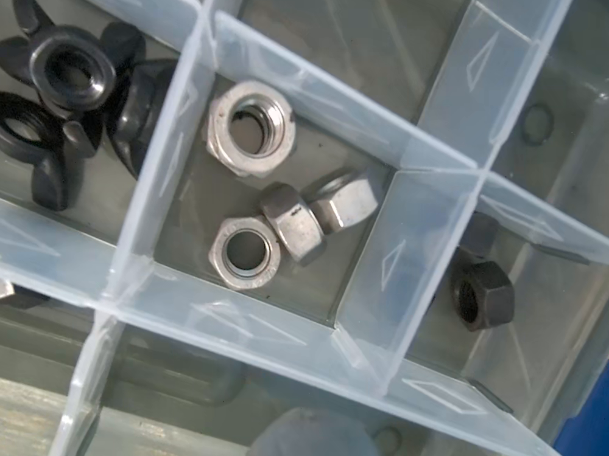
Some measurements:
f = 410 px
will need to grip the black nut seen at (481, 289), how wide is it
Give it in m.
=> Approx. 0.024 m.
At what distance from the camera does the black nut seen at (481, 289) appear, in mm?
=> Approx. 156 mm.
